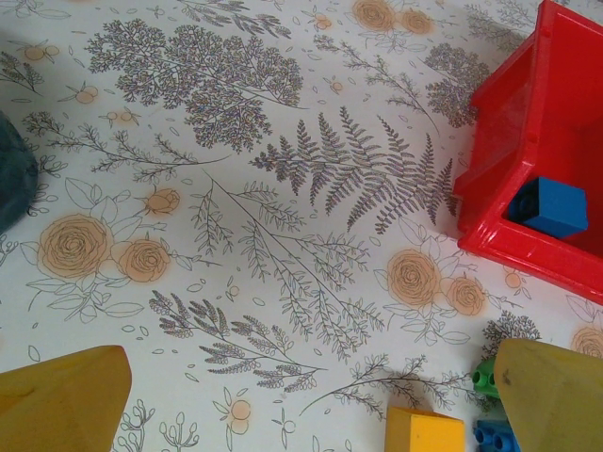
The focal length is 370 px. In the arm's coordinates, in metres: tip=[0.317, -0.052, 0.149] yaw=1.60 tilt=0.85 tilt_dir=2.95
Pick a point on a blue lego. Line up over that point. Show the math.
Blue lego: pixel (549, 206)
Spot straight below the gripper: (257, 365)
Offset right in the picture: about 0.196 m
Offset up in the picture: about 0.101 m
Picture right, in the arm's axes = (cos(yaw), sin(yaw)) = (cos(1.60), sin(1.60)) = (-0.029, 1.000)
Picture up, in the arm's axes = (-sin(yaw), cos(yaw)) = (-1.000, -0.029)
Move = offset right * picture right + offset up * picture up = 0.196 * (-0.029, 1.000) + 0.101 * (-1.000, -0.029) = (-0.107, 0.193) m
Goal = tip + move = (0.317, -0.052) + (-0.107, 0.193) = (0.210, 0.141) m
Length of the move = sqrt((-0.107)^2 + 0.193^2) = 0.221 m
Lined up already (within 0.02 m)? 0.221 >= 0.02, so no
